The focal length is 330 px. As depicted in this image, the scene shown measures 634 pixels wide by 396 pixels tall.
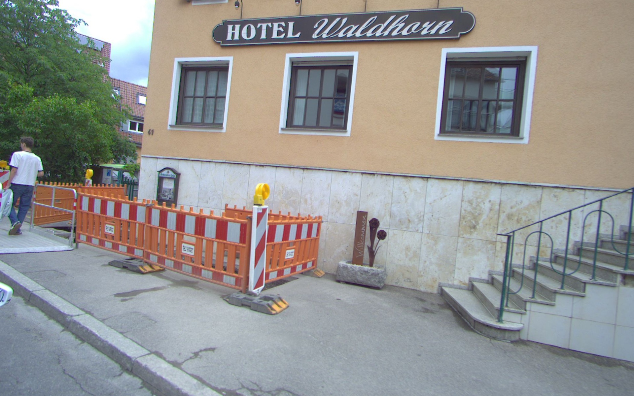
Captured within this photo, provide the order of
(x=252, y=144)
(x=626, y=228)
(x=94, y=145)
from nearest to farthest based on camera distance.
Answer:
(x=626, y=228) < (x=252, y=144) < (x=94, y=145)

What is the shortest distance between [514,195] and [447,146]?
4.56 feet

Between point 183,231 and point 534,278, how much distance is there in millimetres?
5239

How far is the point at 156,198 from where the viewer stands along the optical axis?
7.60 meters

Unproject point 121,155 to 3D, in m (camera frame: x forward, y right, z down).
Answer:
(24.54, -14.84, -3.73)

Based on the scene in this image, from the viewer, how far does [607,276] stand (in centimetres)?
410

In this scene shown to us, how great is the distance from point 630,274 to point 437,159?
120 inches

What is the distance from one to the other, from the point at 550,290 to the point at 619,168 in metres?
2.67

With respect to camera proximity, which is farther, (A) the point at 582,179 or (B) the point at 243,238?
(A) the point at 582,179

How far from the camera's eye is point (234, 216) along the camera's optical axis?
6852 millimetres

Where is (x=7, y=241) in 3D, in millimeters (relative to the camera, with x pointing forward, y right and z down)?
(5983, -5705, 608)

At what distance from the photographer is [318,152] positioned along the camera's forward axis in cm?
659

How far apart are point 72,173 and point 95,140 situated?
74.8 inches

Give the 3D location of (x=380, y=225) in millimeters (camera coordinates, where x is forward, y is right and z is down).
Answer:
(6150, 1180, 332)

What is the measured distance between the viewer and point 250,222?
22.1 feet

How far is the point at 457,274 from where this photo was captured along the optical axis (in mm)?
5832

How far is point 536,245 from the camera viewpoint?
5541 millimetres

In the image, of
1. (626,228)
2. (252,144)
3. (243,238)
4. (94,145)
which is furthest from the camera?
(94,145)

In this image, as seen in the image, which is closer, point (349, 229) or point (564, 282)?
point (564, 282)

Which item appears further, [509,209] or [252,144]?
[252,144]

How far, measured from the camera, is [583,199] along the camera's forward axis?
5.38 metres

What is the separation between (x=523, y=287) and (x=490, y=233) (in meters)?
1.59

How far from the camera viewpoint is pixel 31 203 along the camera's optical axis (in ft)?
22.3
